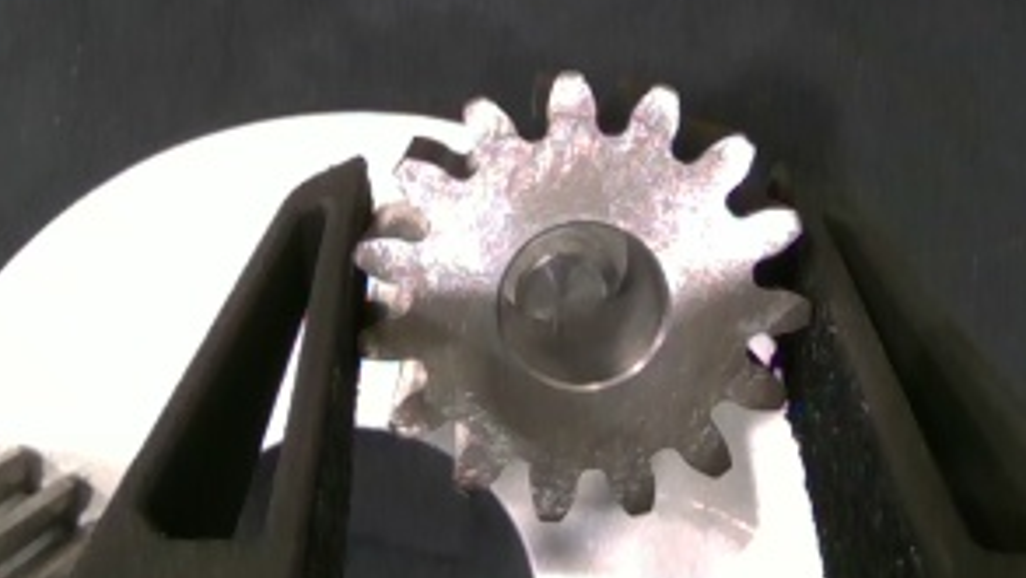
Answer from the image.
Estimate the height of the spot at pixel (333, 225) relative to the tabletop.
Its height is 5.7 cm.

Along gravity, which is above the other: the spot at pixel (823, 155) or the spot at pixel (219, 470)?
The spot at pixel (219, 470) is higher.

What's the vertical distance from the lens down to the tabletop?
It's 16.3 cm up.

